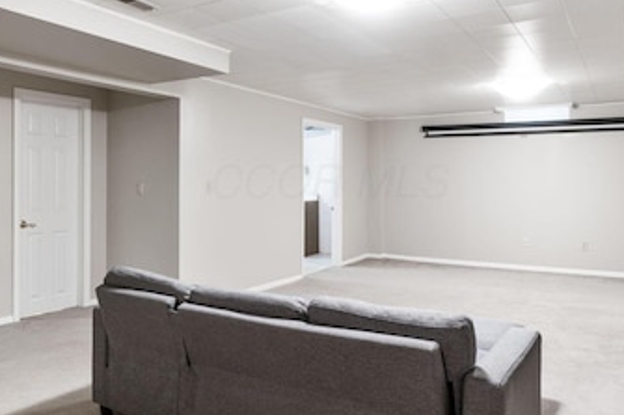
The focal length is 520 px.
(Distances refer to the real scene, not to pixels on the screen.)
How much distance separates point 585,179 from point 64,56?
6.33m

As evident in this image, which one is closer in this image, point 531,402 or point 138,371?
point 531,402

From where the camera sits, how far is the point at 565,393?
3075 millimetres

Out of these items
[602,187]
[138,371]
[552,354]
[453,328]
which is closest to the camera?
[453,328]

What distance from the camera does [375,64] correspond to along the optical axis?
4.49 metres

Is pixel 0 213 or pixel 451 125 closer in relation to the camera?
pixel 0 213

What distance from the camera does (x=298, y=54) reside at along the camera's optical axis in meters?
4.19

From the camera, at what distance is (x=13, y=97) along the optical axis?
4.56 meters

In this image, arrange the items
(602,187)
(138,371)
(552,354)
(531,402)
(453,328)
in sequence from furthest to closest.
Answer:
1. (602,187)
2. (552,354)
3. (138,371)
4. (531,402)
5. (453,328)

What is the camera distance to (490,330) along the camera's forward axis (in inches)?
98.0

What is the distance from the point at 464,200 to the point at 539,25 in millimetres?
4506

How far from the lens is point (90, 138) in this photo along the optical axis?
5.28 metres

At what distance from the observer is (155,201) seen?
200 inches

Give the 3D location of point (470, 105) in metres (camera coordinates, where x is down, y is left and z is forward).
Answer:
(-1.40, -2.15, 6.91)

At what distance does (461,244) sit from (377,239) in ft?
4.53

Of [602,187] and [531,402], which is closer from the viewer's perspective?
[531,402]

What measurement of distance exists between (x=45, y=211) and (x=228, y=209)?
5.60 feet

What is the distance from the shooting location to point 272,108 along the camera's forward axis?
20.3 feet

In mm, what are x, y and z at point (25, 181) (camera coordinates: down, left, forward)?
(-247, 2562, 4764)

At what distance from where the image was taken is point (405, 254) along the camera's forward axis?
8.33 m

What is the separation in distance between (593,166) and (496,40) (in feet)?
13.0

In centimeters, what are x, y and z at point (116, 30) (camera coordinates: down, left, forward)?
(-114, 124, 332)

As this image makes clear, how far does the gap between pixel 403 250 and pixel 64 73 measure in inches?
226
